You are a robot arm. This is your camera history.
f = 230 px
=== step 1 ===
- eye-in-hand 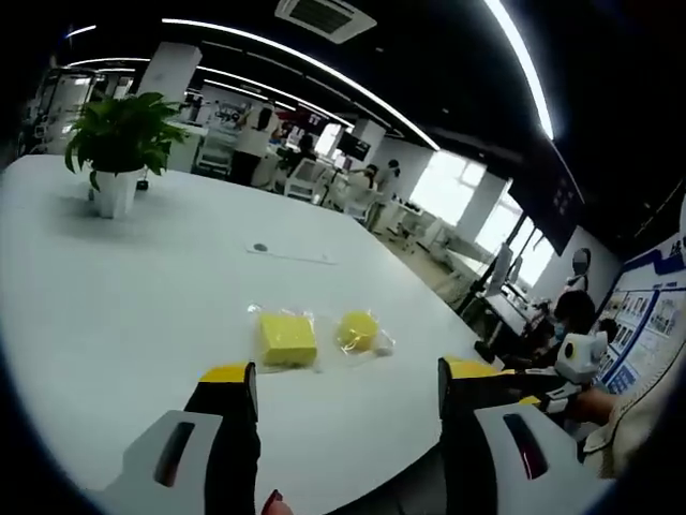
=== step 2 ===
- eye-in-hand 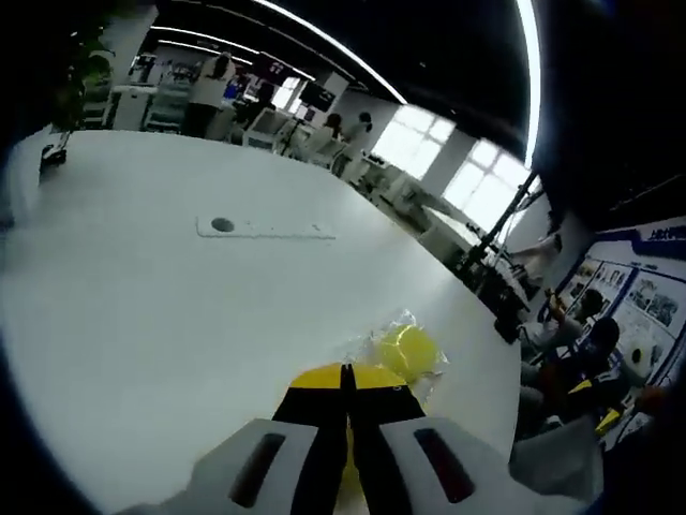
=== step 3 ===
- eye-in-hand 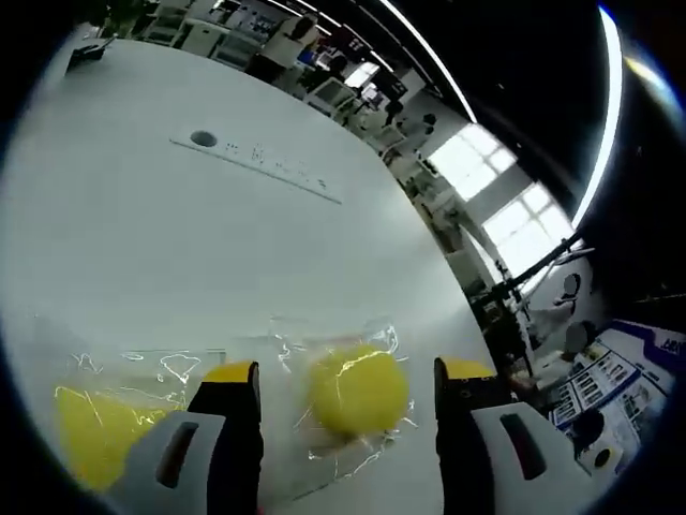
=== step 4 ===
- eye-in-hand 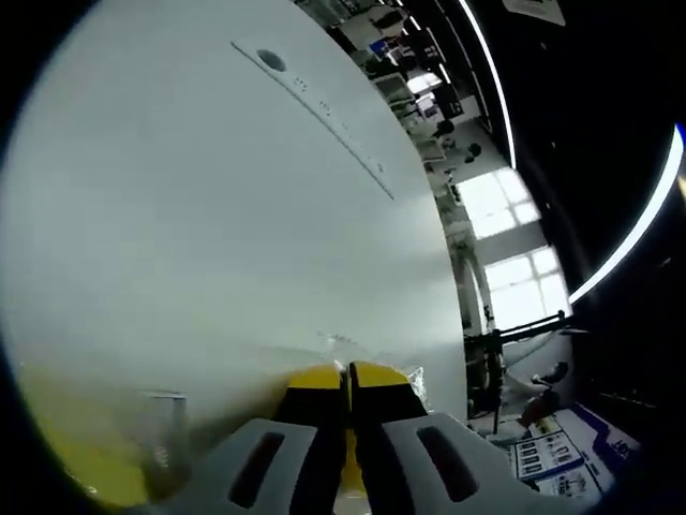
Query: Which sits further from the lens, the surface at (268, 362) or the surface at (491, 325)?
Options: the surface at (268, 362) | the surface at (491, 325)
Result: the surface at (491, 325)
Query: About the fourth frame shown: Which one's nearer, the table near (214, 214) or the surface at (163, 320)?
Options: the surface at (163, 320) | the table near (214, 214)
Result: the surface at (163, 320)
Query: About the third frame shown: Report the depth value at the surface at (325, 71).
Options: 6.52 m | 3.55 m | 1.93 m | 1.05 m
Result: 1.93 m
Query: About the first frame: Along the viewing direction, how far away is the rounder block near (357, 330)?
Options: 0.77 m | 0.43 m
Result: 0.43 m
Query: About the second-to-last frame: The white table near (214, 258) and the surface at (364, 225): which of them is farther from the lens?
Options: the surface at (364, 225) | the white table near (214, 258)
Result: the surface at (364, 225)
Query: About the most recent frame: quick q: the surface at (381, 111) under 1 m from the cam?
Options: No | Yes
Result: Yes
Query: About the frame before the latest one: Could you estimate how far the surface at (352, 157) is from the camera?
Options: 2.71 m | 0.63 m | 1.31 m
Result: 0.63 m
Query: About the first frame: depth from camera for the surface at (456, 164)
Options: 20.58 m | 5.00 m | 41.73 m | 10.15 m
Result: 5.00 m
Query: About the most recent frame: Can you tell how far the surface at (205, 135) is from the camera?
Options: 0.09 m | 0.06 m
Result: 0.09 m
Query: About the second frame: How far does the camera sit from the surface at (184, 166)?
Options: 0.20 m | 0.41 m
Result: 0.41 m
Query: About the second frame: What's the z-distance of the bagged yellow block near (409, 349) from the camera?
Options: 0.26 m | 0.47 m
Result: 0.26 m
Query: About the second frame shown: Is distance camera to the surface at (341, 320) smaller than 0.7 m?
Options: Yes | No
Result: Yes
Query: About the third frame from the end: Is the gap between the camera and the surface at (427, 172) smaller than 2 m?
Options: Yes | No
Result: No
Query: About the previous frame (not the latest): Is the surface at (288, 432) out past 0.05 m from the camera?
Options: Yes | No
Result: Yes
